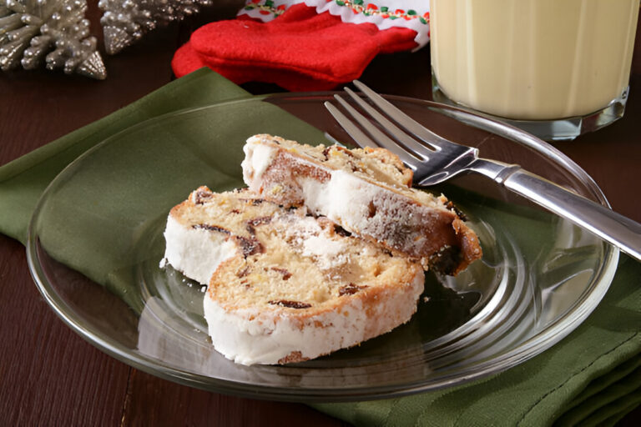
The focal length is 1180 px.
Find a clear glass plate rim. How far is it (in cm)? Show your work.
Location: (322, 392)
Opposite edges: (42, 292), (614, 267)
Apparent size = √((614 - 42)² + (292 - 267)²) = 573 px
Real size ≈ 16.5 cm
Depth = focal length × real size / apparent size = 1180 × 16.5 / 573 = 34.0 cm
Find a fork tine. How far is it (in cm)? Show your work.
Location: (403, 118)
Opposite edges: (352, 82), (446, 148)
Apparent size = √((446 - 352)² + (148 - 82)²) = 115 px
Real size ≈ 4.4 cm
Depth = focal length × real size / apparent size = 1180 × 4.4 / 115 = 45.1 cm
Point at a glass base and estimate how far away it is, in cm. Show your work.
Location: (552, 125)
Opposite edges: (433, 98), (618, 118)
Apparent size = √((618 - 433)² + (118 - 98)²) = 186 px
Real size ≈ 7.6 cm
Depth = focal length × real size / apparent size = 1180 × 7.6 / 186 = 48.2 cm
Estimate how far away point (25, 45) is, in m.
0.59
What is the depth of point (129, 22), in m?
0.60
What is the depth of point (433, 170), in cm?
43.3
